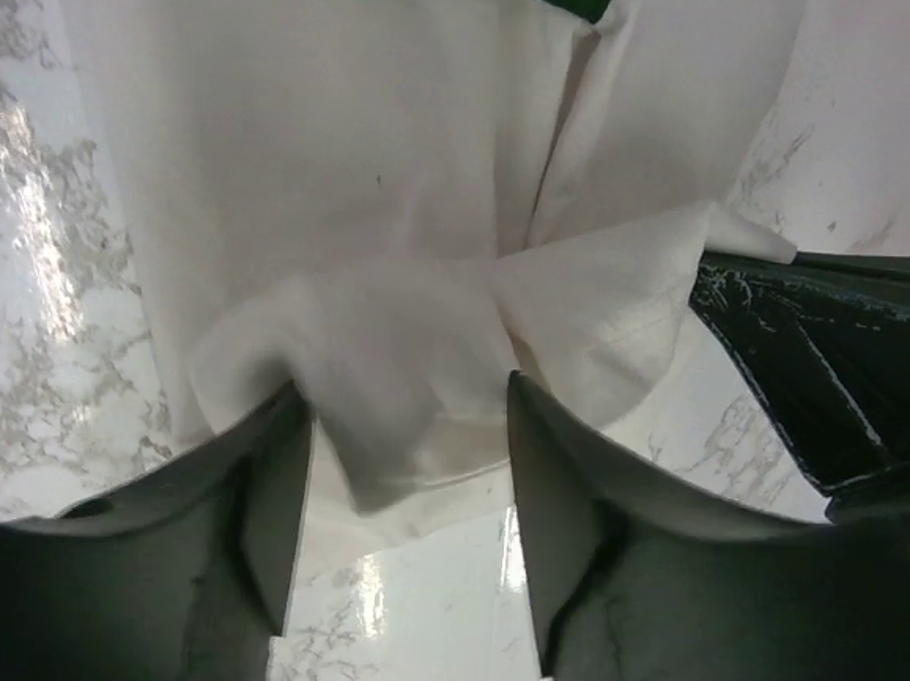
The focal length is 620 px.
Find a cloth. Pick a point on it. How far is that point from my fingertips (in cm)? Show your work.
Where the fingertips would meet: pixel (408, 389), depth ≈ 14.9 cm
Cloth: pixel (411, 184), depth ≈ 21.5 cm
Ahead = object depth − fingertip depth = 21.5 − 14.9 = 6.6 cm
Right of the fingertips ≈ 0.0 cm
Down from the fingertips ≈ -6.3 cm
Total distance = √(ahead² + right² + down²) = √(6.6² + 0.0² + (-6.3)²) = 9.1 cm
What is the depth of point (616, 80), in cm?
22.3
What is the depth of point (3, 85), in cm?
16.3
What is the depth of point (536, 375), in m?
0.17
